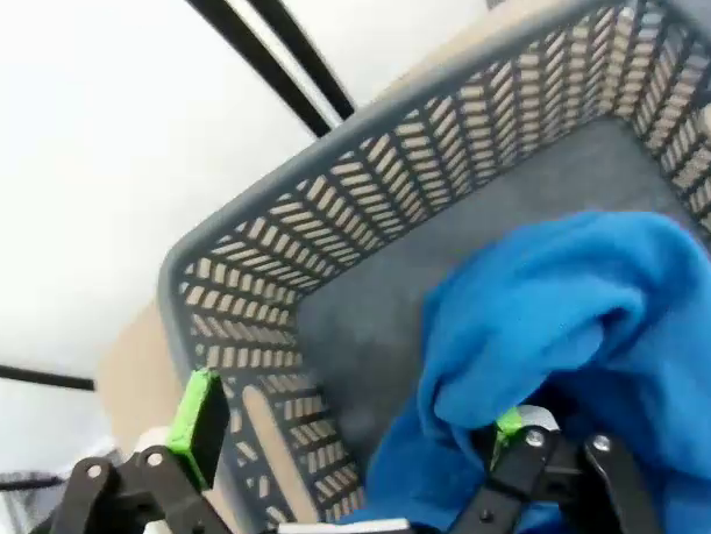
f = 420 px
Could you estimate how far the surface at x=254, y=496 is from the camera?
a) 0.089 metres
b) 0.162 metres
b
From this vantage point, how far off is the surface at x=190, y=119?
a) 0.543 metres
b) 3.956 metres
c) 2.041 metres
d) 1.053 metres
a
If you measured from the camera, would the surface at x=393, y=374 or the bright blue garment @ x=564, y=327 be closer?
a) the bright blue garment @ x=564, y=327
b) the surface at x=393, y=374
a
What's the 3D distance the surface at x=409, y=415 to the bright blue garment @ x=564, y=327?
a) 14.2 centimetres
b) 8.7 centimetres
a
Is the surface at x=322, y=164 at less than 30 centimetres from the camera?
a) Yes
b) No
a
